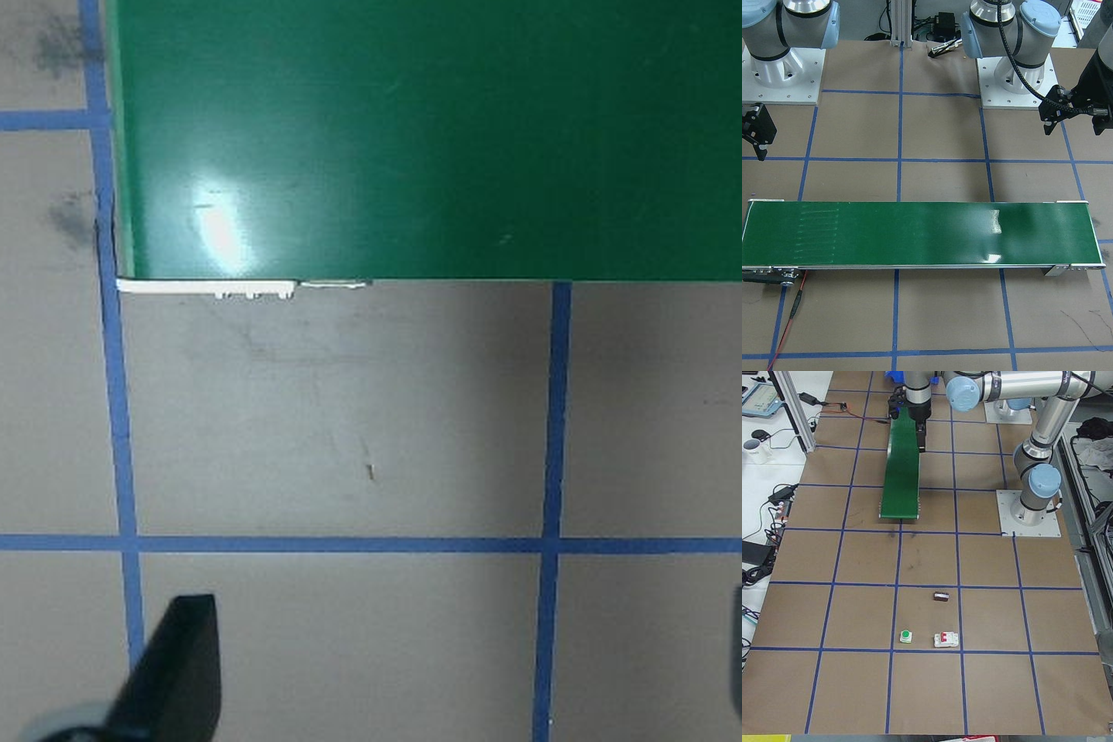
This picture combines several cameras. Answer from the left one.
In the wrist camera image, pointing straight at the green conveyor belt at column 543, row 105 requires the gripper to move up.
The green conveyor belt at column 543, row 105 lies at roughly 36.4 cm from the camera.
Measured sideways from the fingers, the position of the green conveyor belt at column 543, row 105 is 4.9 cm to the right.
